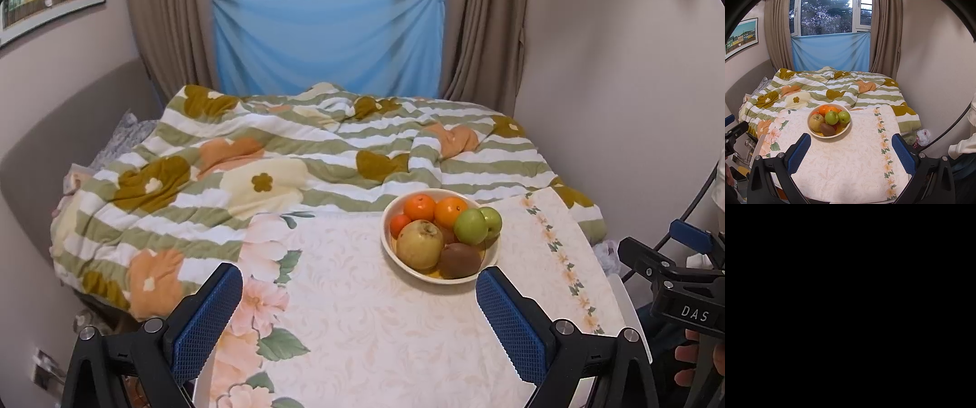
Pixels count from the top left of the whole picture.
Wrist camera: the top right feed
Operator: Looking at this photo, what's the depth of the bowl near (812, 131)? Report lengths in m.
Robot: The camera is 0.374 meters from the bowl near (812, 131).
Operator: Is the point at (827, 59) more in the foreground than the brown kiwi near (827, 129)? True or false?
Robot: False
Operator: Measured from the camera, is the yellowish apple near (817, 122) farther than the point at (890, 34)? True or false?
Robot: False
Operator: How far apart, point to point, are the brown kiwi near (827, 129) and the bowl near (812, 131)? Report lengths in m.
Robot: I'd say 0.084 meters.
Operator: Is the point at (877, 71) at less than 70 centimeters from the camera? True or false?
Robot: False
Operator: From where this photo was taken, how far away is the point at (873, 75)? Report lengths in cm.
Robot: About 126.5 centimeters from the camera.
